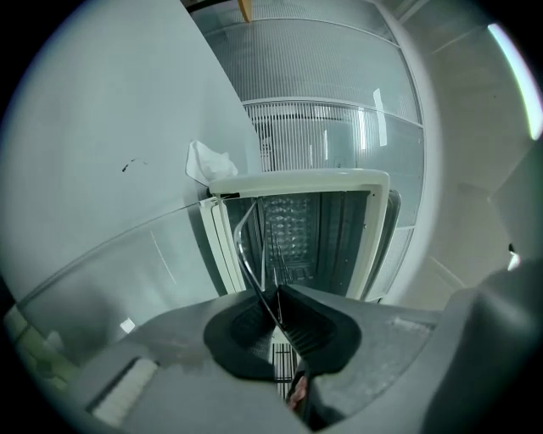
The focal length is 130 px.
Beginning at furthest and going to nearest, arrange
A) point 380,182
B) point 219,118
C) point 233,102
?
point 233,102
point 219,118
point 380,182

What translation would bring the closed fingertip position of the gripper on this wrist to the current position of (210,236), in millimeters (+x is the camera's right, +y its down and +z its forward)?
(-85, -32, 35)

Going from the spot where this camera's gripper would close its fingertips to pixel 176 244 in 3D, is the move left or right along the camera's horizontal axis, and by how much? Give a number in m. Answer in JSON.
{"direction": "left", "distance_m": 0.111}

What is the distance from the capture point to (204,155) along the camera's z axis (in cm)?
15.5

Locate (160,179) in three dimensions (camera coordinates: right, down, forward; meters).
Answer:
(-0.109, -0.039, 0.095)

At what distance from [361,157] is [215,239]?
3.713ft

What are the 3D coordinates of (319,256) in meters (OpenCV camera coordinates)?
(0.146, 0.120, 0.396)

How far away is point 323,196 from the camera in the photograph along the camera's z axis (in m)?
0.333

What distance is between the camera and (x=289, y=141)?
82.4 centimetres

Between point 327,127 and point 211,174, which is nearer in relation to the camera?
point 211,174

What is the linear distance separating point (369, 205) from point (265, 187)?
0.151m

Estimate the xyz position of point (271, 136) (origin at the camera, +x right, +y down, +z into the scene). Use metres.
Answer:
(-0.025, -0.592, 0.818)

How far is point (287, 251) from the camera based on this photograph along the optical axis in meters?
0.459

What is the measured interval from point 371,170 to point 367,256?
0.445 feet

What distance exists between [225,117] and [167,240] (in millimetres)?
290

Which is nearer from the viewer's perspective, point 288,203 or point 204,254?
point 204,254

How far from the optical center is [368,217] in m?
0.167

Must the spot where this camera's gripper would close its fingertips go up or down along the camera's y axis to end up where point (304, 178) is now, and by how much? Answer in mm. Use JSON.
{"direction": "up", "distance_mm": 103}

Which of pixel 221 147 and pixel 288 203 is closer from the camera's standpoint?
pixel 221 147

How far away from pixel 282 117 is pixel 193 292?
105.0cm

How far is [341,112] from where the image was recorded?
2.373 feet

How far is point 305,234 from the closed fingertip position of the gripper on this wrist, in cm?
33.8

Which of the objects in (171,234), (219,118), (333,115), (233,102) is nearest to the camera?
(171,234)

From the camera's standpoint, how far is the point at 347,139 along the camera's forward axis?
79.3 centimetres

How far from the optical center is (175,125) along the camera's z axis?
104 millimetres

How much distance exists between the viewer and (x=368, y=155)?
81.9 cm

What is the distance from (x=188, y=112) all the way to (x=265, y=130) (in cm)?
84.4
